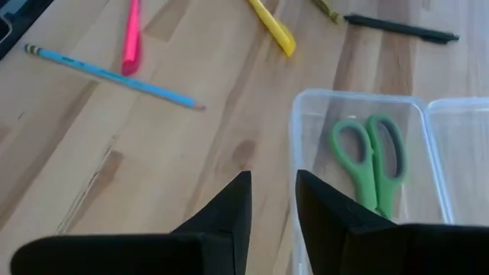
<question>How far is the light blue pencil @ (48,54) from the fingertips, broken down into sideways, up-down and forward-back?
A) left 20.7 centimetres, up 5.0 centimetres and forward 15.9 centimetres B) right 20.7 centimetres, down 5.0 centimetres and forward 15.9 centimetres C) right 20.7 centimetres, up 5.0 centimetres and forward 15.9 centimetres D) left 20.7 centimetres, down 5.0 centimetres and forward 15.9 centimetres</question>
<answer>A)</answer>
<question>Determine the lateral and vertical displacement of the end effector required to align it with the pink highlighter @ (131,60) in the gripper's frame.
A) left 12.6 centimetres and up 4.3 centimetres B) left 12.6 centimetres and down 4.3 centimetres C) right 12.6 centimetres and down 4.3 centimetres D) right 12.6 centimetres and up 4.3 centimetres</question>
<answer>A)</answer>
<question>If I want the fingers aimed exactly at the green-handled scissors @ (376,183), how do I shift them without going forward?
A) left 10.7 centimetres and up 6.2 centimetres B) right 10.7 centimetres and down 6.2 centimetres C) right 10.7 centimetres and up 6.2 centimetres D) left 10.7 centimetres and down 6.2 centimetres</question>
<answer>B)</answer>
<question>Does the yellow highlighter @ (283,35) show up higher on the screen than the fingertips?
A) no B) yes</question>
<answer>B)</answer>
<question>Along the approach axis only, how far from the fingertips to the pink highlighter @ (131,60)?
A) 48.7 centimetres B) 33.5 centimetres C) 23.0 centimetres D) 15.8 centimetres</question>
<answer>D)</answer>
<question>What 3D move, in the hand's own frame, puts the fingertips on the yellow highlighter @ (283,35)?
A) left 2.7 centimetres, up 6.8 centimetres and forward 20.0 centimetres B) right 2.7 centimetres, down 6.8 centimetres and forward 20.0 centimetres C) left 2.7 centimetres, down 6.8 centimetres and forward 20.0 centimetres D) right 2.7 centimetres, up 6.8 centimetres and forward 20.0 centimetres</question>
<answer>D)</answer>
